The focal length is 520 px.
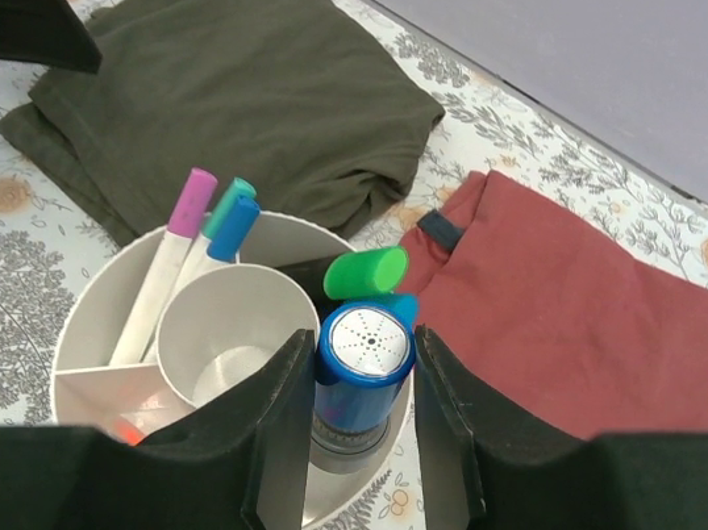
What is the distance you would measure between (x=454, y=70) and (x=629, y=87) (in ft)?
0.500

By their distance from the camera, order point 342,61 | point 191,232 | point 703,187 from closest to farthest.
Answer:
point 191,232
point 342,61
point 703,187

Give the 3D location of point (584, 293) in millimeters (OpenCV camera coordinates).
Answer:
(151, 19, 331)

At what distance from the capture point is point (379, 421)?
0.499ft

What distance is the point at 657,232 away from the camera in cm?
41.3

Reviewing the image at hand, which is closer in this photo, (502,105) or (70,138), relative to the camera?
(70,138)

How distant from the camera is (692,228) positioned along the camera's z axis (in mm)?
421

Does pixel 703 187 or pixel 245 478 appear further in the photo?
pixel 703 187

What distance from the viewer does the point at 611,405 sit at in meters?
0.307

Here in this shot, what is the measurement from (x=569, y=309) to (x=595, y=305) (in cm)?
1.8

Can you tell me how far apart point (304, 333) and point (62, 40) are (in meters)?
0.199

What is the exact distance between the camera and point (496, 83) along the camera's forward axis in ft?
1.577

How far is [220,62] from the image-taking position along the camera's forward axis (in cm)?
38.5

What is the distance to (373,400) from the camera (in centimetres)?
13.5

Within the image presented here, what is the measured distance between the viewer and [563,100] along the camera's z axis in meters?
0.482

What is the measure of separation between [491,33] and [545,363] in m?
0.324

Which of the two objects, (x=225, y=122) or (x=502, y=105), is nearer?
(x=225, y=122)

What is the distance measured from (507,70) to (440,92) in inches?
3.48

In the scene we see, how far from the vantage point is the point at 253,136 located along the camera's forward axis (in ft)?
1.179

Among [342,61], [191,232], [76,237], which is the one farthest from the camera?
[342,61]

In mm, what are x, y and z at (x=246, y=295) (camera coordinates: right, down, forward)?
(-46, 13, 226)

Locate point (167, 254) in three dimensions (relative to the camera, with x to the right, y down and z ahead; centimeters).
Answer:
(-8.4, -0.5, 23.5)

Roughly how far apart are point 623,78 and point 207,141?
351mm
